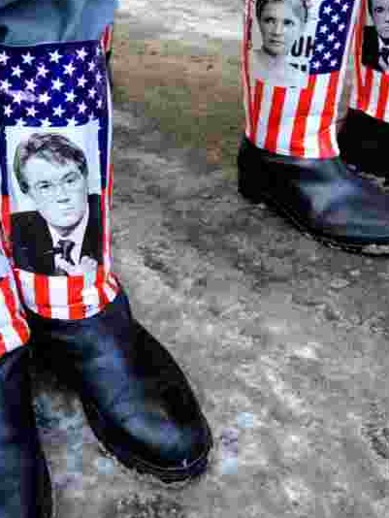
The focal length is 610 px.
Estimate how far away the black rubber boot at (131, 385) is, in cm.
72.4
